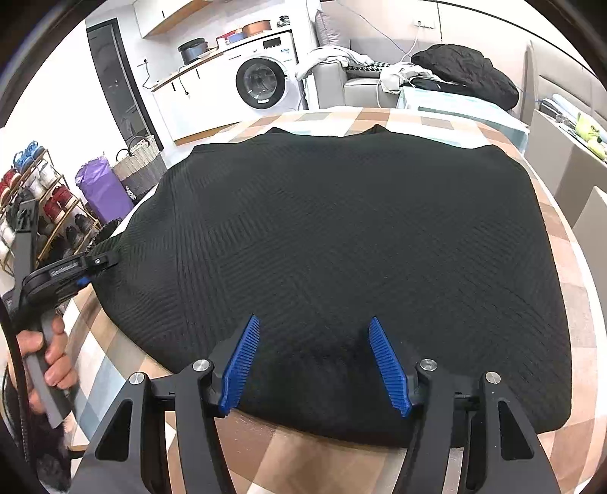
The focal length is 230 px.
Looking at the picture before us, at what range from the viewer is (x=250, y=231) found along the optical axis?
22.3cm

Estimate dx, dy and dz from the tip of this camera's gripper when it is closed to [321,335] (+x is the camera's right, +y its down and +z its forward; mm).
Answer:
(4, 12, 20)

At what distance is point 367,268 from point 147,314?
21.0 cm

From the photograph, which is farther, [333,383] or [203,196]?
[203,196]

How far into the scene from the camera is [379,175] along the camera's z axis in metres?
0.25

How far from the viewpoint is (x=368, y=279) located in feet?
0.55

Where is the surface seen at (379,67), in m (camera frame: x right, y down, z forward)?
(0.507, -1.499, 1.280)

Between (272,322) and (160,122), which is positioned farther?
(160,122)

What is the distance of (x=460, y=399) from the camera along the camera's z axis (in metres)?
0.06

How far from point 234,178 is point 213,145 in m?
0.20

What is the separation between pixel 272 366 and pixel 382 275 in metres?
0.10

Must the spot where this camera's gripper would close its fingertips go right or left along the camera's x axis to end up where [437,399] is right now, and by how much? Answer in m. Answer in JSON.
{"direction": "right", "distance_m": 0.038}

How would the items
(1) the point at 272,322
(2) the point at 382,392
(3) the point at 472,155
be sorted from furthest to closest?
(3) the point at 472,155 → (1) the point at 272,322 → (2) the point at 382,392

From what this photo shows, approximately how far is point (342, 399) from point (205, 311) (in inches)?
4.97

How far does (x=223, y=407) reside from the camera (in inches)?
2.43

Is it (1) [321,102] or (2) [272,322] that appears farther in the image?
(1) [321,102]

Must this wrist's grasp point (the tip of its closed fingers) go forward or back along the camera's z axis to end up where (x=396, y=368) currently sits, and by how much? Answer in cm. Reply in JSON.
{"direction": "back", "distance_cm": 5.1}

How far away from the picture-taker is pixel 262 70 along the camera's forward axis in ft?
5.26

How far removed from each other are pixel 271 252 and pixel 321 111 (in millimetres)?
530

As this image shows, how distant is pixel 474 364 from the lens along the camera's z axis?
0.11 metres

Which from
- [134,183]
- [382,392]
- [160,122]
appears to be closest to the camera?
[382,392]

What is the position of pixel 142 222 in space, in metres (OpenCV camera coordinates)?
(-0.263, -0.060, 0.283)

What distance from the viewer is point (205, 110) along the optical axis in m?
2.09

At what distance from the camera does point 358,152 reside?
0.29 m

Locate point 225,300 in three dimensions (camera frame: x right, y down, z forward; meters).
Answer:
(-0.072, 0.031, 0.179)

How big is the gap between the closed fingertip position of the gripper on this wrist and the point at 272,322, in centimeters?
4.5

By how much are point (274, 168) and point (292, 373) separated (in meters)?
0.26
